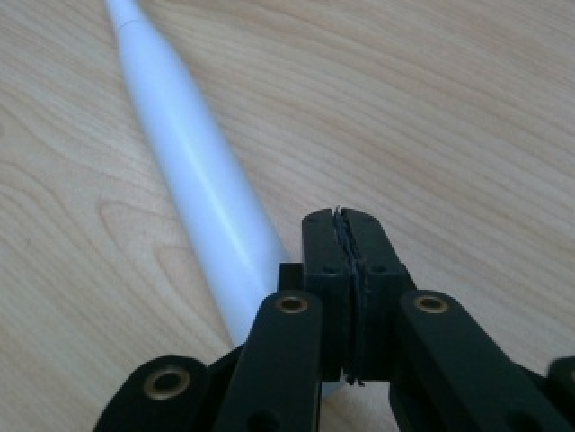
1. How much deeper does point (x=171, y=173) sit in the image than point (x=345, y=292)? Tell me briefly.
0.057 metres farther.
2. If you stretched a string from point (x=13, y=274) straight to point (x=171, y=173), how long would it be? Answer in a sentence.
I'd say 0.061 metres.
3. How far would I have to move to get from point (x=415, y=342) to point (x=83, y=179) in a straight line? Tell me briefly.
Just about 0.131 metres.
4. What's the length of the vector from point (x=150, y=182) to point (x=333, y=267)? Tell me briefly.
Around 0.091 metres, point to point.
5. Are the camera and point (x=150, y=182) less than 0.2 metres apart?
Yes
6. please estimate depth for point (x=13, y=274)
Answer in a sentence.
It's about 0.132 metres away.
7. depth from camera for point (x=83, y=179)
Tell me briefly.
Roughly 0.145 metres.
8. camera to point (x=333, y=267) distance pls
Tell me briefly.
0.079 metres, roughly.
